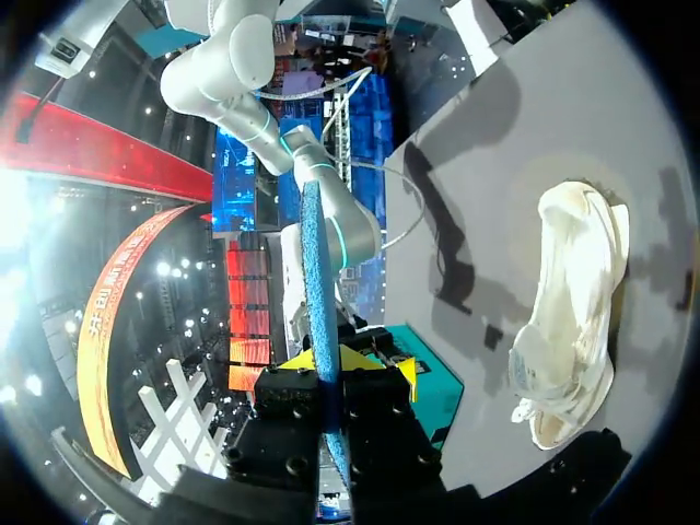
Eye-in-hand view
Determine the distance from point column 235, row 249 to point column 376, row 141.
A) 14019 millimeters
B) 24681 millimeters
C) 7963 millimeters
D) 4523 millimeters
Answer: D)
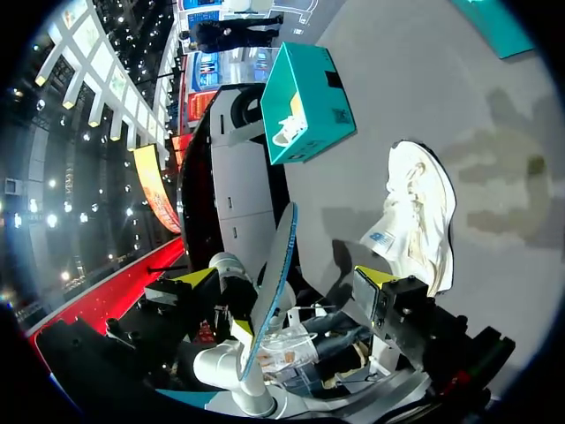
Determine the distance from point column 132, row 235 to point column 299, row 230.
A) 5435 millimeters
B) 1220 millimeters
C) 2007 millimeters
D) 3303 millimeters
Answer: A)
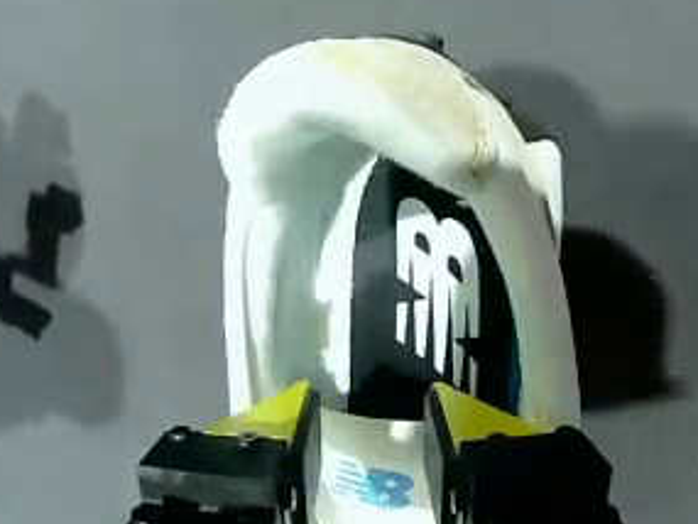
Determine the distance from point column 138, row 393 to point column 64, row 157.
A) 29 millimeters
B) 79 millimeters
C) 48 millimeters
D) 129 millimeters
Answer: D)
